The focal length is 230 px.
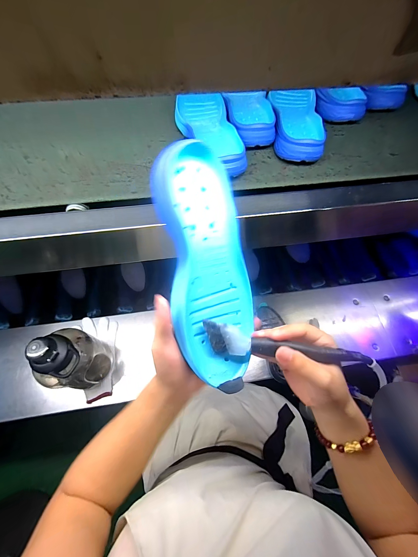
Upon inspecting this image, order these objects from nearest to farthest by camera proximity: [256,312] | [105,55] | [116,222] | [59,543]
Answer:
[105,55] < [59,543] < [116,222] < [256,312]

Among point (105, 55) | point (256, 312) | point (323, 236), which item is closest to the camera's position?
point (105, 55)

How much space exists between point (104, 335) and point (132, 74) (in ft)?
2.19

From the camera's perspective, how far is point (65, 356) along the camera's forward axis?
0.45 m

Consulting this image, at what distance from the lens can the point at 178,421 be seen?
0.43 m

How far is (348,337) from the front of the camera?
0.70m

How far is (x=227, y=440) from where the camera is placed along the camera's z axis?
38.3 cm

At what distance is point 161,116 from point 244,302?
0.39 metres

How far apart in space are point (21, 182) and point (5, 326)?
53.6 centimetres

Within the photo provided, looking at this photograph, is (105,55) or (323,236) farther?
(323,236)

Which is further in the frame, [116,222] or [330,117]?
[330,117]

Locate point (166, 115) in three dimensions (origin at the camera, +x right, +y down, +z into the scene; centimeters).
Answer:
(-8.0, -30.6, 44.1)

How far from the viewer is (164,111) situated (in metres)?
0.45

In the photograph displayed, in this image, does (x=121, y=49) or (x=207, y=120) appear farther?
(x=207, y=120)

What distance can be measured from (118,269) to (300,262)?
2.006 feet

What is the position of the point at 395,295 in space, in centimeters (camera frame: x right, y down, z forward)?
(62.5, 5.9, 78.9)

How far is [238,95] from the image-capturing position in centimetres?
44.6

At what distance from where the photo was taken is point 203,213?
0.26 m

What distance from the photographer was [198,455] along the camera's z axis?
383mm

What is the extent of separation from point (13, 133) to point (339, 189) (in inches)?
21.88

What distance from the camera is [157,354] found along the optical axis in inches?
8.82

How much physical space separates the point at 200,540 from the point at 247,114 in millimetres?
563

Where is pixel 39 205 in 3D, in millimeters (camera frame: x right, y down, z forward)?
(-250, -108, 346)
